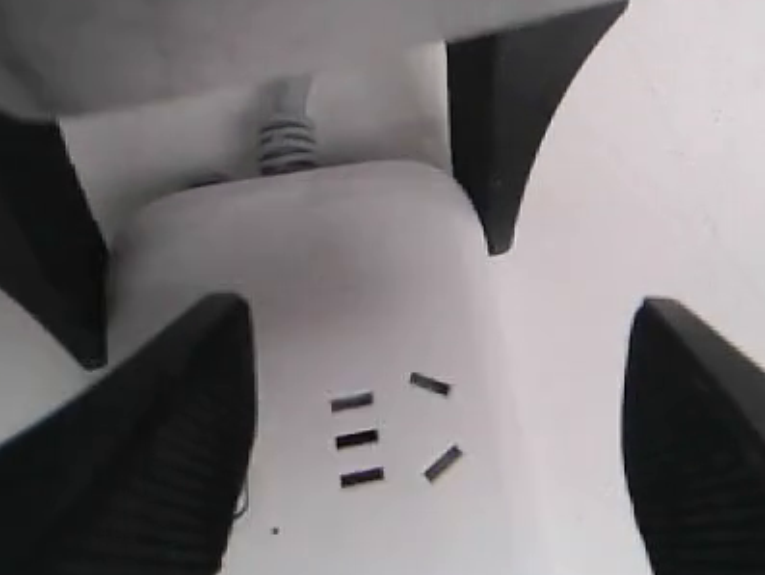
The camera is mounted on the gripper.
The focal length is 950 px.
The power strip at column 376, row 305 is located 0.055 m from the end effector's fingertips.
